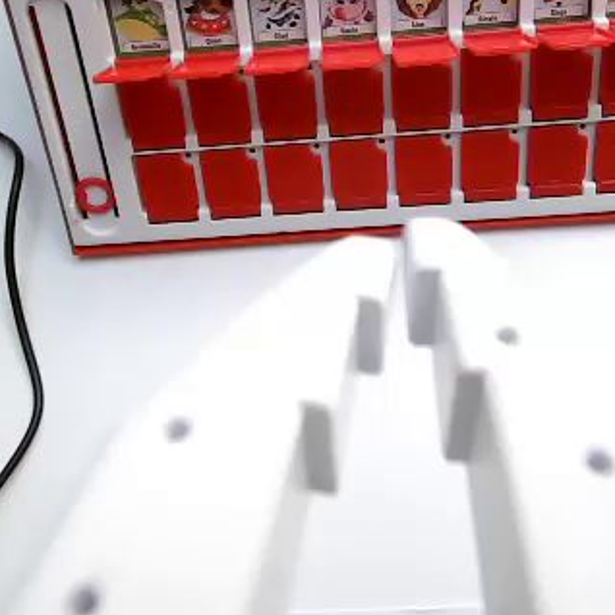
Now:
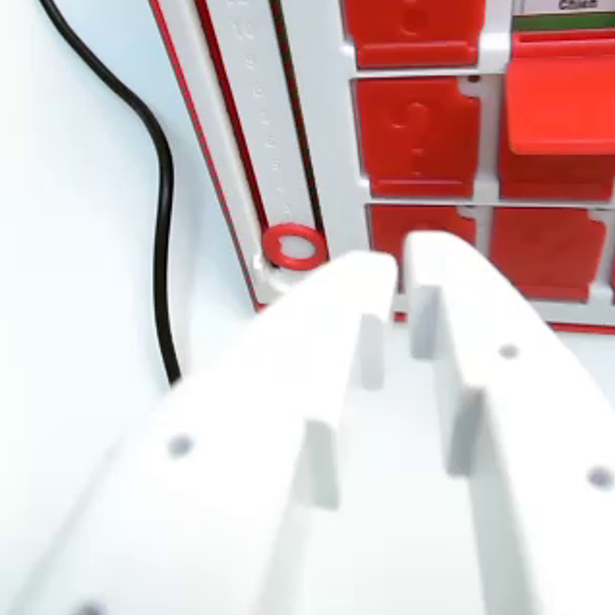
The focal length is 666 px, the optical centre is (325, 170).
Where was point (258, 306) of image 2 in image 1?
[76, 249]
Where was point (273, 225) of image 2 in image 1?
[81, 180]
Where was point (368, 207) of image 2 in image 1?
[132, 158]
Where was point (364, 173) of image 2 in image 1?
[128, 136]
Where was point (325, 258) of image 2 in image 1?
[113, 202]
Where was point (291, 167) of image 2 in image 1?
[89, 137]
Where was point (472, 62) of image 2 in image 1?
[170, 66]
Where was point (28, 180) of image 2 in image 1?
out of view
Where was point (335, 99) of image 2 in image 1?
[109, 90]
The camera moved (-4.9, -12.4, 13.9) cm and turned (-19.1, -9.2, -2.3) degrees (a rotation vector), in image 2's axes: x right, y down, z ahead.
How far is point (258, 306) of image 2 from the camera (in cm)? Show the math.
Same point in image 1: (76, 249)
Lens distortion: small
Without the rotation = (76, 249) rotated by (19.1, 9.2, 2.3) degrees = (191, 18)
Disparity in y = 18 − 306 = -288 px
Pixels from centre = 18 − 170 = -152 px
Depth = (focal length × move down − pixels from centre × move ahead) / disparity = (666 × (-12.4) − (-152) × 13.9) / (-288) = (-8258.4 − (-2112.8)) / (-288) = -6145.6 / (-288) = 21.3 cm
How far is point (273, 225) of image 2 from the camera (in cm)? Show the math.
Same point in image 1: (81, 180)
Lens distortion: small
Without the rotation = (81, 180) rotated by (19.1, 9.2, 2.3) degrees = (192, -53)
Disparity in y = -53 − 225 = -278 px
Pixels from centre = -53 − 170 = -223 px
Depth = (focal length × move down − pixels from centre × move ahead) / disparity = (666 × (-12.4) − (-223) × 13.9) / (-278) = (-8258.4 − (-3099.7)) / (-278) = -5158.7 / (-278) = 18.6 cm
